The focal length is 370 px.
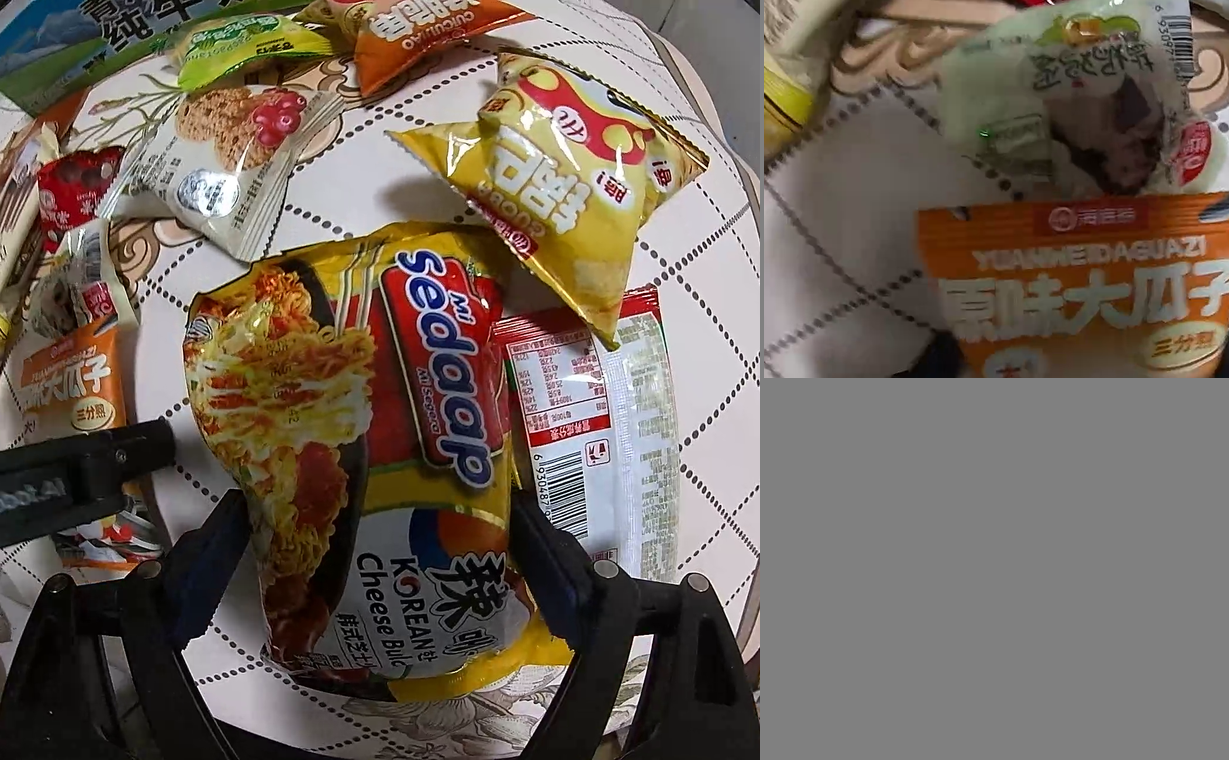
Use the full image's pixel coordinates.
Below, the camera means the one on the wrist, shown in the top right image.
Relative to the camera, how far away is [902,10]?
88 mm

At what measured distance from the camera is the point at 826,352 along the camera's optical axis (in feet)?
0.334

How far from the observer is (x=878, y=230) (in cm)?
9.4

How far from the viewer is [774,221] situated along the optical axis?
10.1 centimetres

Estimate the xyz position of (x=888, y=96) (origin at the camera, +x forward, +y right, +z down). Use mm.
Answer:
(90, -29, -24)

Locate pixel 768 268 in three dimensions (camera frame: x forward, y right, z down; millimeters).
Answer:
(103, -77, 22)

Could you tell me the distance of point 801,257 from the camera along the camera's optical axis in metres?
0.100

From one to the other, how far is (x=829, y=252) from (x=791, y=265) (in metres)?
0.017

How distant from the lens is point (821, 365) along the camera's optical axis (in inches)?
4.04

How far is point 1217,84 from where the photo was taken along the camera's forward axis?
7.8 cm

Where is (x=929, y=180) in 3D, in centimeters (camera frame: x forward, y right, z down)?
(9.0, -1.7, -0.2)

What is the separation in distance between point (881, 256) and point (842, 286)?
0.058 ft

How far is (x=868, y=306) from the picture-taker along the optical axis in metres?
0.098

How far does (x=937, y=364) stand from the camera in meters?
0.082
